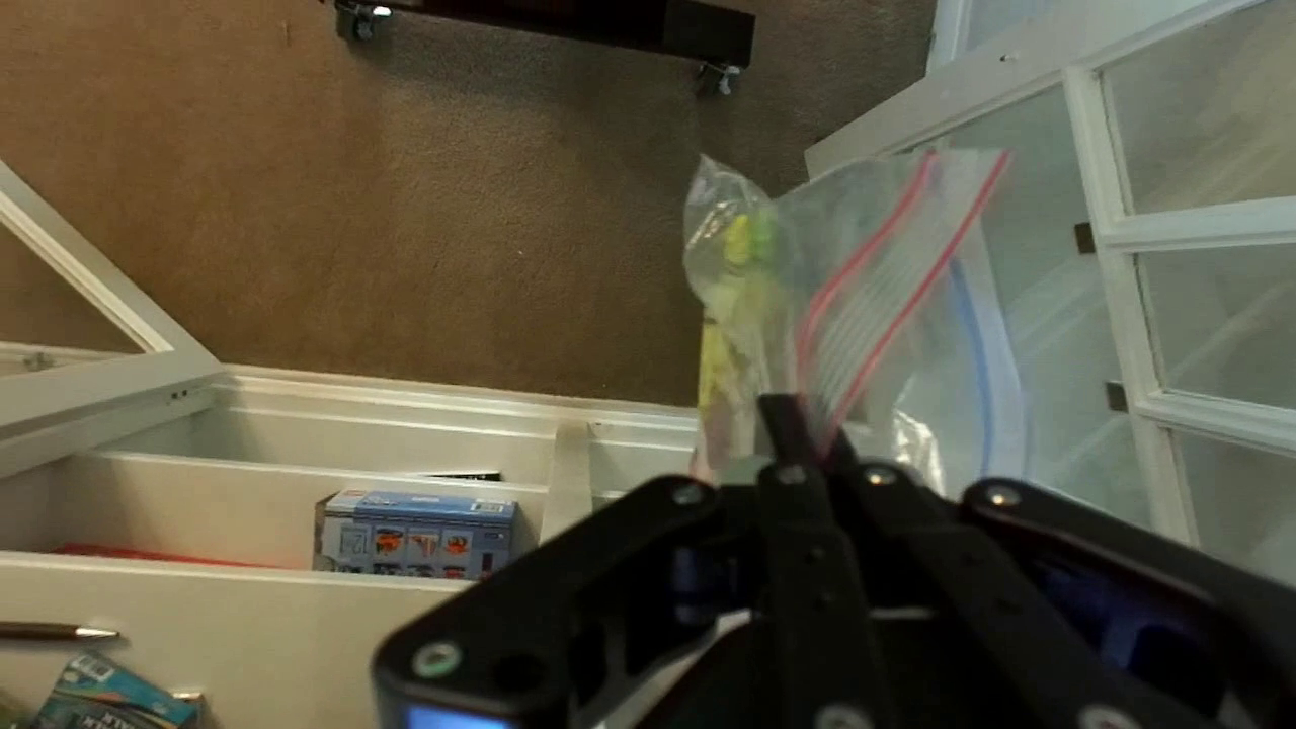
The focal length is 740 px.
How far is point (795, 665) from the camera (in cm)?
7.6
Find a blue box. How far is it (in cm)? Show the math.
Position in the image: (389, 533)
Opposite edges: (316, 528), (510, 540)
Apparent size = √((510 - 316)² + (540 - 528)²) = 194 px
True size ≈ 19.9 cm
Depth = focal length × true size / apparent size = 740 × 19.9 / 194 = 75.9 cm
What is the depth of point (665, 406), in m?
1.298
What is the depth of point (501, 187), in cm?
122.3
